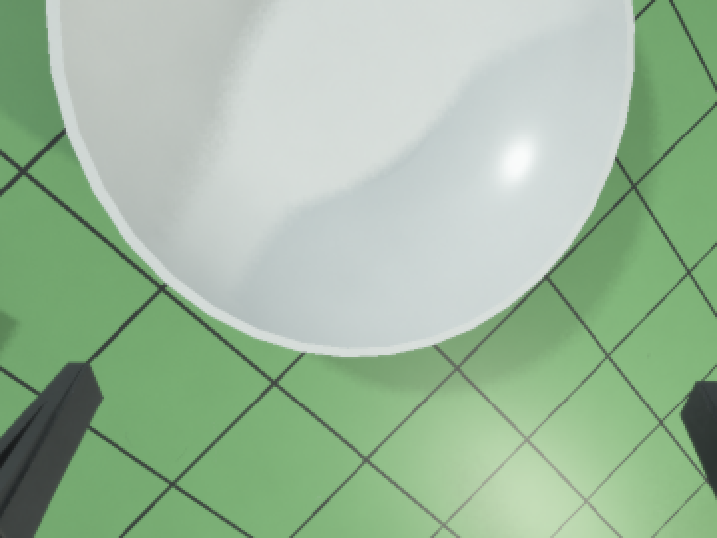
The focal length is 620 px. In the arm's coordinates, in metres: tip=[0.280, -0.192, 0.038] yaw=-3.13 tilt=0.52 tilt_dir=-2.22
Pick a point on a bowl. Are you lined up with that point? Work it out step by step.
Bowl: at (341, 46)
Spot straight below the gripper: (277, 251)
Error right in the image: about 0.026 m
Error up in the image: about 0.070 m
Image right, in the arm's axes = (cos(yaw), sin(yaw)) = (cos(-3.13), sin(-3.13)) = (-1.000, -0.012)
Image up, in the arm's axes = (-sin(yaw), cos(yaw)) = (0.012, -1.000)
Move = error right * image right + error up * image up = 0.026 * (-1.000, -0.012) + 0.070 * (0.012, -1.000) = (-0.025, -0.070) m
Target = tip + move = (0.280, -0.192) + (-0.025, -0.070) = (0.255, -0.262) m
Distance to move = sqrt((-0.025)^2 + (-0.070)^2) = 0.074 m
Lined up (within 0.02 m)? 0.074 >= 0.02, so no
